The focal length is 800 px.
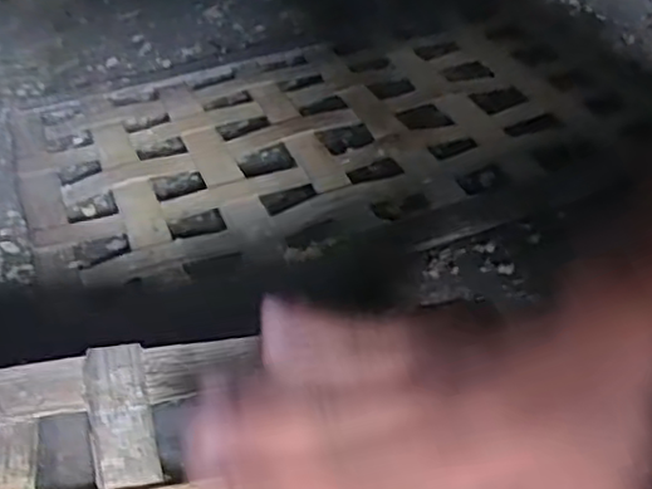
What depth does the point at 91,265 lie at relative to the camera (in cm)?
57.1

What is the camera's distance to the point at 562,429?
29.8cm

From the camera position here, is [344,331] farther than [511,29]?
No

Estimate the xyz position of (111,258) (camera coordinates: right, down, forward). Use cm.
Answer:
(-15.1, 1.0, 55.9)

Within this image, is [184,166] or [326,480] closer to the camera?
[326,480]

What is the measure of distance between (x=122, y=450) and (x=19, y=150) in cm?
43.3

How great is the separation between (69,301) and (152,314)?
5.7 centimetres

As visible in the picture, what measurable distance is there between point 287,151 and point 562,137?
22.3cm

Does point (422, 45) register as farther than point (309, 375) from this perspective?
Yes

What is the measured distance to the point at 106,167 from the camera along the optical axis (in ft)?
2.116

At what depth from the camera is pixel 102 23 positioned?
87.7cm

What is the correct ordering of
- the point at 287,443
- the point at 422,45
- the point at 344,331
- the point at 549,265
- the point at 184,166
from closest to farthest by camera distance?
the point at 287,443, the point at 344,331, the point at 549,265, the point at 184,166, the point at 422,45

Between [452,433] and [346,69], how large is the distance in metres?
0.503

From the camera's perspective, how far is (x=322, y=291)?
21.57 inches

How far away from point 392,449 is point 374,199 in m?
0.318

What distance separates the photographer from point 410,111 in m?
0.692

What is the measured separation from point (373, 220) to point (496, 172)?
11.5cm

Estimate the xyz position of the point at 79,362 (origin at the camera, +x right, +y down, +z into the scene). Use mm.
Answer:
(-106, 51, 345)

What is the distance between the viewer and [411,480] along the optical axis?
295mm

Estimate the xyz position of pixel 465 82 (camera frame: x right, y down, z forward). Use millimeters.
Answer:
(127, -148, 725)

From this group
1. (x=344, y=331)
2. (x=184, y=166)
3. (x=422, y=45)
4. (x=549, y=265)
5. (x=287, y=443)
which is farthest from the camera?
(x=422, y=45)

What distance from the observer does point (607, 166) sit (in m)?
0.609

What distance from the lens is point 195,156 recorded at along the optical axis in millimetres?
647
